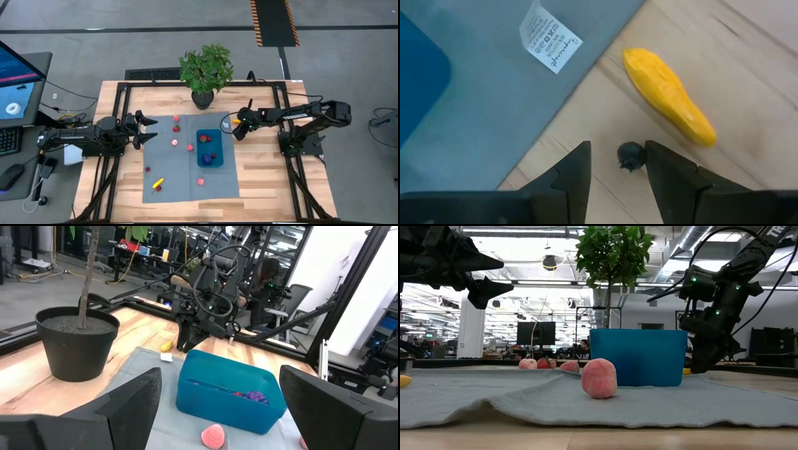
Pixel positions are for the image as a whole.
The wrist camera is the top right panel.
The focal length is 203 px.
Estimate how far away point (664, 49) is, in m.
0.11
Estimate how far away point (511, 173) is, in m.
0.12
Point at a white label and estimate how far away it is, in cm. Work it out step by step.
Location: (549, 37)
Edges: (530, 53), (559, 22)
Span in pixels = sqrt((559 - 530)**2 + (53 - 22)**2) = 42 px
Actual span ~ 2.6 cm
Depth = focal length * actual span / span in pixels = 203 * 2.6 / 42 = 12.6 cm
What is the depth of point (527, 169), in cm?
12.1
